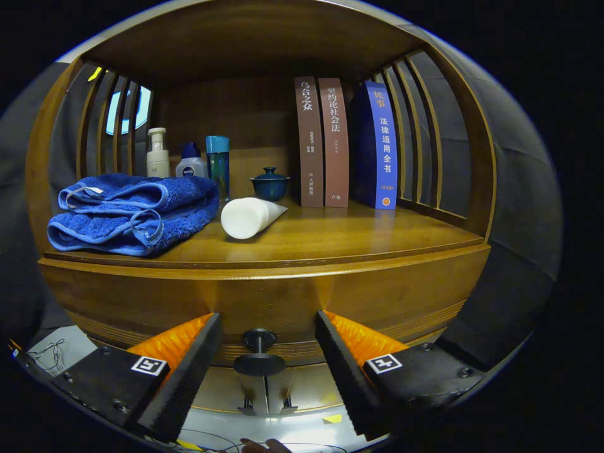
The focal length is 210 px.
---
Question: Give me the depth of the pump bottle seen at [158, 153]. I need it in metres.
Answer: 0.276

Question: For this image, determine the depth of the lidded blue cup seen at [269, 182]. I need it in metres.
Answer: 0.339

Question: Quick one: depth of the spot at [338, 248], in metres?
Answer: 0.160

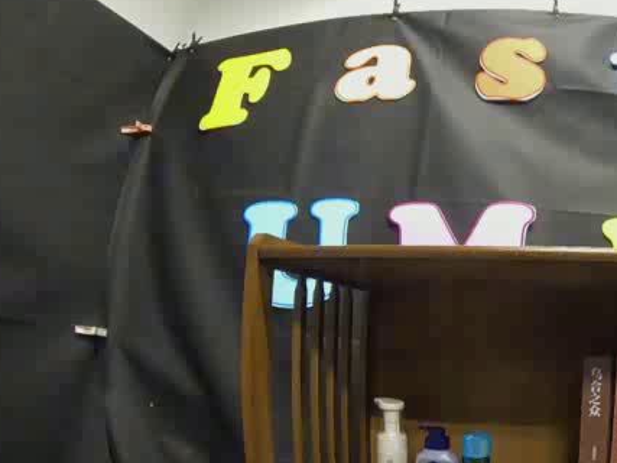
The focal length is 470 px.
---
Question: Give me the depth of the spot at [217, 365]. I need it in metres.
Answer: 1.205

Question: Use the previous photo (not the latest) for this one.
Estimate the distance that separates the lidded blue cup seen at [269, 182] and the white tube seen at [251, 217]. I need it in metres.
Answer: 0.191

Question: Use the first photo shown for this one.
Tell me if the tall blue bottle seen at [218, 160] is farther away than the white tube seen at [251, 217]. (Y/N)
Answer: Y

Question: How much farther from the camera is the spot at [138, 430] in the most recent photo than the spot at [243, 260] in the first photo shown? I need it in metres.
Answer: 1.101

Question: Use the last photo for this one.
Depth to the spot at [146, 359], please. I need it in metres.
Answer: 1.273

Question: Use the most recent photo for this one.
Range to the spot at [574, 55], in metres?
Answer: 1.230

